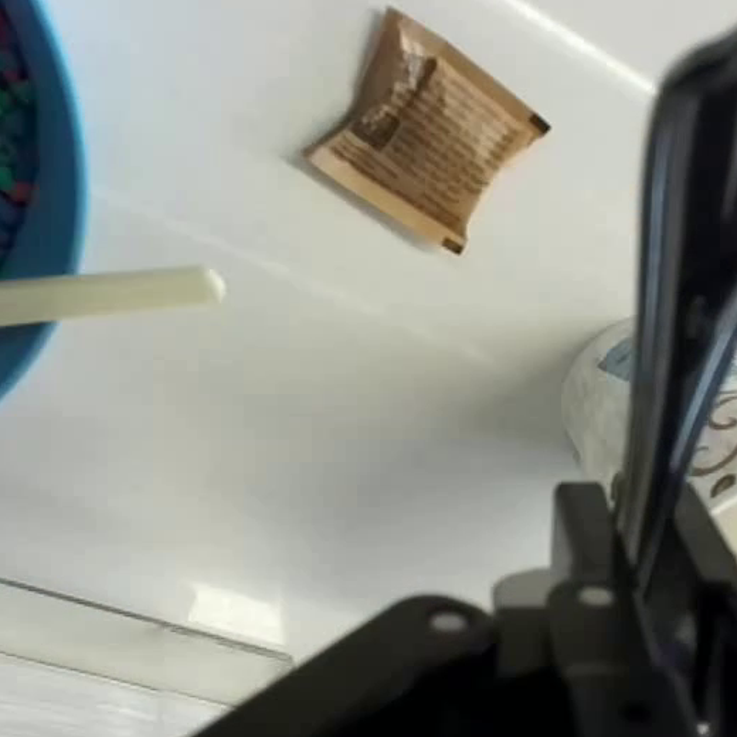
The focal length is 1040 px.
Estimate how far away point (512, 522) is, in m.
0.400
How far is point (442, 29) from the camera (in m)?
0.291
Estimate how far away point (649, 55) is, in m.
0.305
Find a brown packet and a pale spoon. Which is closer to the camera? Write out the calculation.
Brown packet: pixel (427, 132), depth ≈ 30.0 cm
Pale spoon: pixel (41, 302), depth ≈ 23.9 cm
Compare the depths: 23.9 < 30.0
Closer: pale spoon
